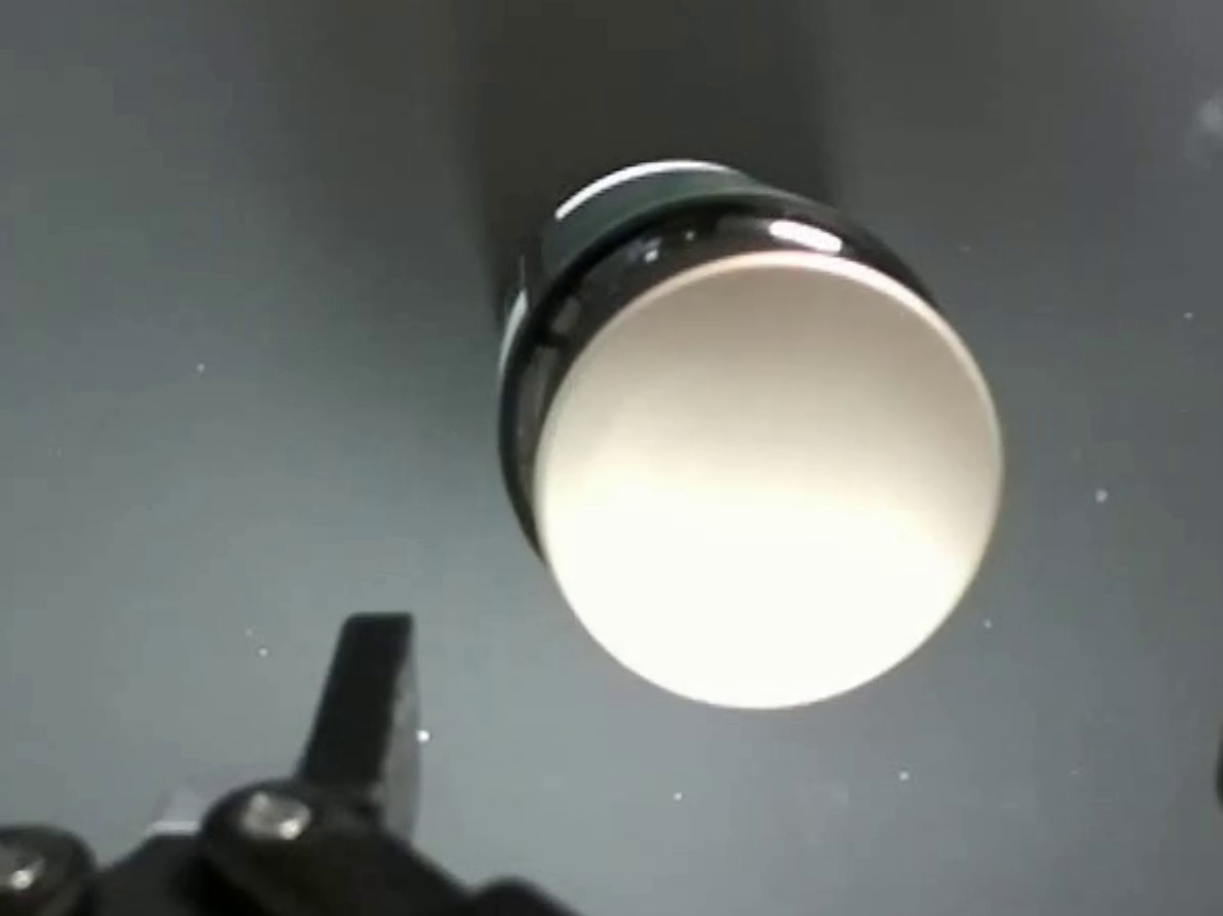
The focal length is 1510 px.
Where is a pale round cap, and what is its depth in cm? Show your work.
Location: (764, 460)
Endpoints: (558, 584), (978, 374)
Size in the image = √((978 - 558)² + (584 - 374)²) = 470 px
Physical size ≈ 5.4 cm
Distance = focal length · physical size / size in the image = 1510 · 5.4 / 470 = 17.3 cm
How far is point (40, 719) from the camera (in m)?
0.310
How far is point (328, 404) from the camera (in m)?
0.294
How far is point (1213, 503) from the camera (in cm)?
30.5
